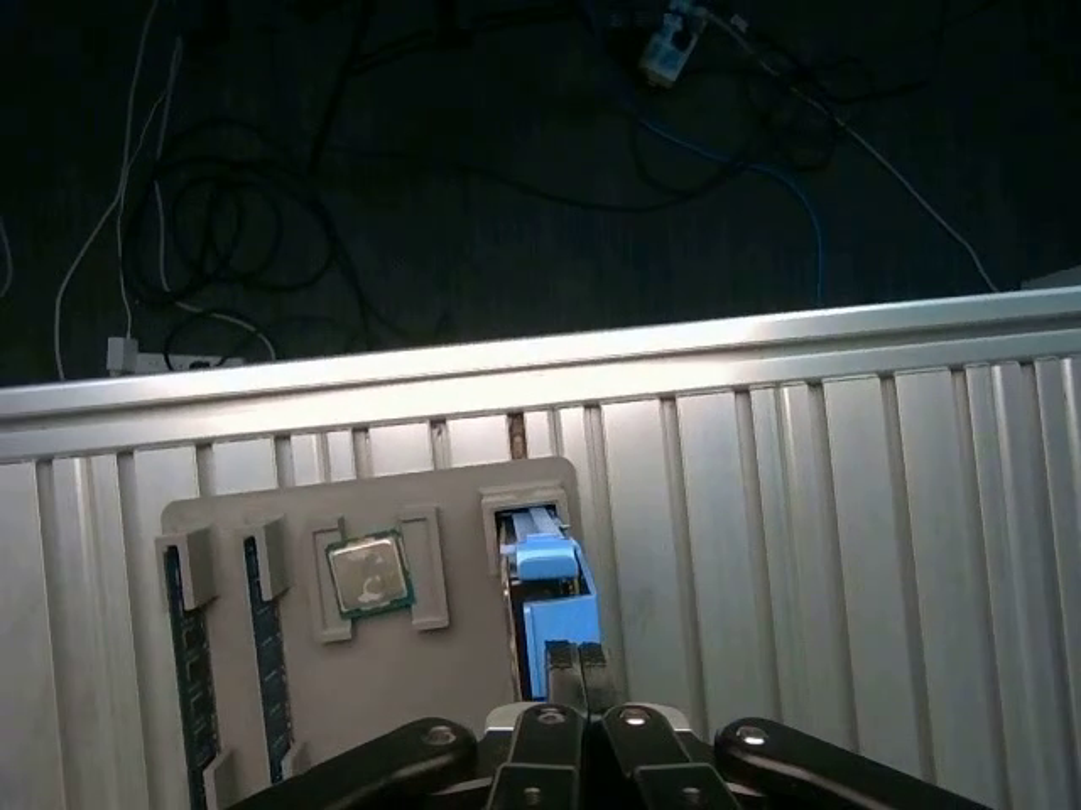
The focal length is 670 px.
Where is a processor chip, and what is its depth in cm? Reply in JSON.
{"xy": [369, 572], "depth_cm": 32.0}
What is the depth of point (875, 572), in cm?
35.3
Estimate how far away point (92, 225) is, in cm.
115.9
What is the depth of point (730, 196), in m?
1.193
